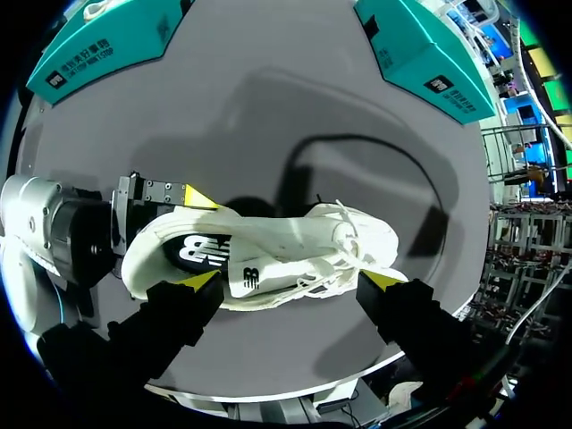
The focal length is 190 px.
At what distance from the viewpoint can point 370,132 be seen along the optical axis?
0.26 metres

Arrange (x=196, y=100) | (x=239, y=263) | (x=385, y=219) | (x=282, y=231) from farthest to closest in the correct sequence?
1. (x=385, y=219)
2. (x=196, y=100)
3. (x=282, y=231)
4. (x=239, y=263)

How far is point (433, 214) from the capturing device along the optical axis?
0.30m

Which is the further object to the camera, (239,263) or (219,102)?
(219,102)

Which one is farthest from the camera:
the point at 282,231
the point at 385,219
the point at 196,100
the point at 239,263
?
the point at 385,219

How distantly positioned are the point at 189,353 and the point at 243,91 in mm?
398

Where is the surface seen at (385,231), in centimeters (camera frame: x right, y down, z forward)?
(11.2, 3.1, 20.1)

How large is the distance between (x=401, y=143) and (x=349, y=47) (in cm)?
21.3

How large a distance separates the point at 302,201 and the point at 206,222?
125 millimetres

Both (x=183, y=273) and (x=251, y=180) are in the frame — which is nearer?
(x=183, y=273)

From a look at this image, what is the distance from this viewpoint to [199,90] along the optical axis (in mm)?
202

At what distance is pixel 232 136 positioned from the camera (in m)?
0.21

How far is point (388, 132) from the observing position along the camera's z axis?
0.890 feet

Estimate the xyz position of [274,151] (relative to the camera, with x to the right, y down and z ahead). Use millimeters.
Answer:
(-19, -67, 228)

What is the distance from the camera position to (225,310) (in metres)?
0.21

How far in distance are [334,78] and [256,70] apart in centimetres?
12.4

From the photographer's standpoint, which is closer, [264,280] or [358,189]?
[264,280]

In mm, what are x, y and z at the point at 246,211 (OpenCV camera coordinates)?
(-52, 6, 221)

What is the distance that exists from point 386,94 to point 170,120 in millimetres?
358

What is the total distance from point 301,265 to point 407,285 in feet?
0.28

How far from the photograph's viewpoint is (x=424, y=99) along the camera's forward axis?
30.0 cm

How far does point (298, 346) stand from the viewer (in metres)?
0.24

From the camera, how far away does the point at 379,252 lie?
19.5cm
